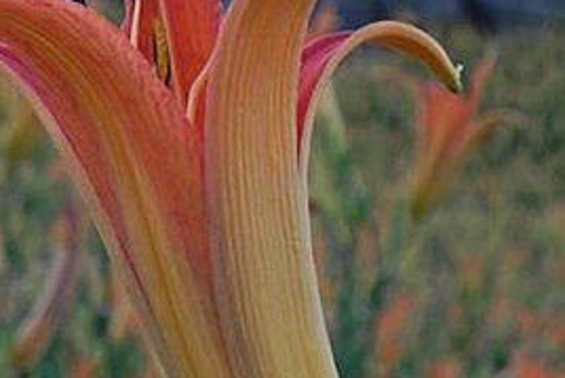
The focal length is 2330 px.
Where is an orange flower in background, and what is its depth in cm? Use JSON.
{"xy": [447, 136], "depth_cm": 100.2}
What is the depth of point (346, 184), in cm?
112.0
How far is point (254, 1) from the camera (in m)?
0.576
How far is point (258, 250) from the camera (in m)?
0.597
